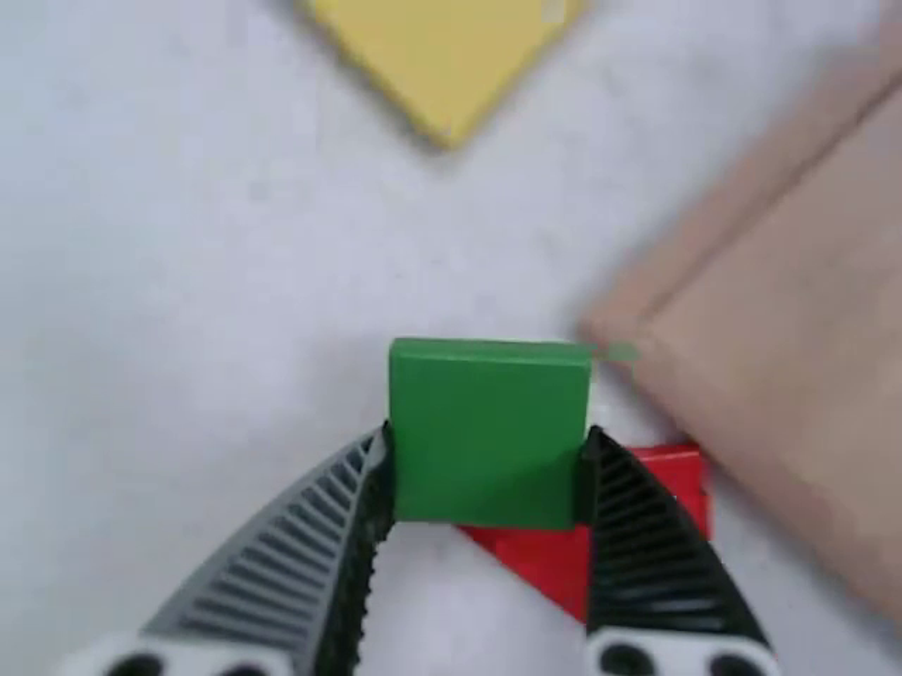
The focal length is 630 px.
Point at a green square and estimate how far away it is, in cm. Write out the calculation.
Location: (489, 409)
Opposite edges: (393, 430), (582, 437)
Span in the image = sqrt((582 - 393)^2 + (437 - 430)^2) = 189 px
Actual span: about 3.5 cm
Distance = focal length * actual span / span in the image = 630 * 3.5 / 189 = 11.7 cm
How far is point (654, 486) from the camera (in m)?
0.105
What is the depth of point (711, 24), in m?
0.140
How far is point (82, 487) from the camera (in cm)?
17.0
